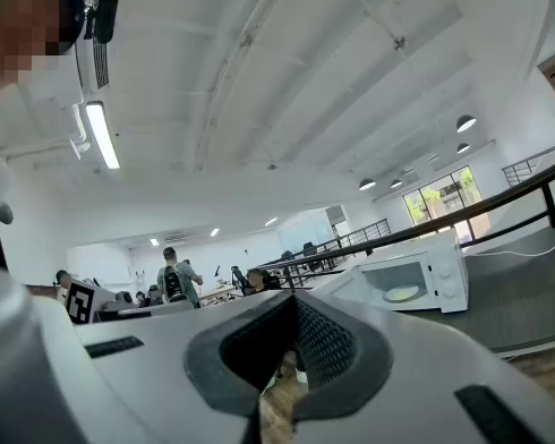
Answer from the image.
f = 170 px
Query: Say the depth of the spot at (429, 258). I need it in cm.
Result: Roughly 48.4cm from the viewpoint.
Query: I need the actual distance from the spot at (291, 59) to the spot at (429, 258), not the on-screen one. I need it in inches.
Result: Estimated: 126.0in.
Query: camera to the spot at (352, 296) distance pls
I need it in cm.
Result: Roughly 73.1cm.
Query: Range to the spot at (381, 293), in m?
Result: Its depth is about 0.772m.
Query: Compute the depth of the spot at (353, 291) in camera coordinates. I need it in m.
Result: Depth: 0.742m.
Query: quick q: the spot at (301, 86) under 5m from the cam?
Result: Yes
